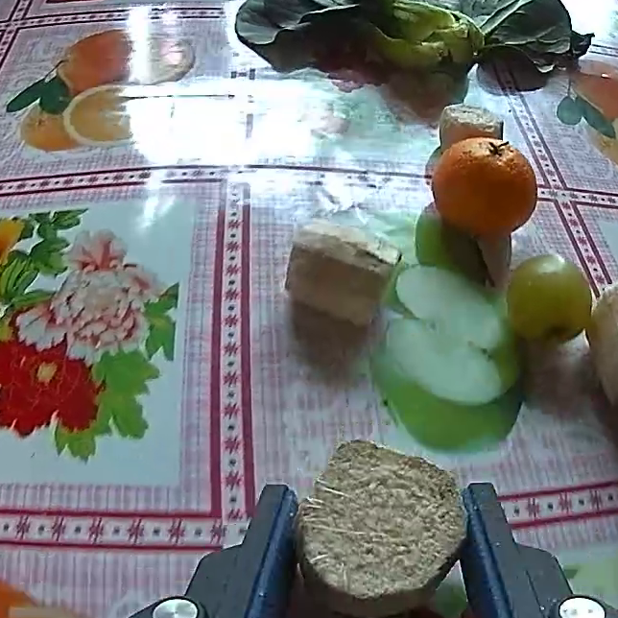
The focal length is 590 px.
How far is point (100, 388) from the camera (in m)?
0.141
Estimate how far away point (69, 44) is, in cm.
22.5
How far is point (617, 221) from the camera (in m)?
0.218
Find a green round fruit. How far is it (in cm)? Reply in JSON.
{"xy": [546, 293], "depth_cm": 16.0}
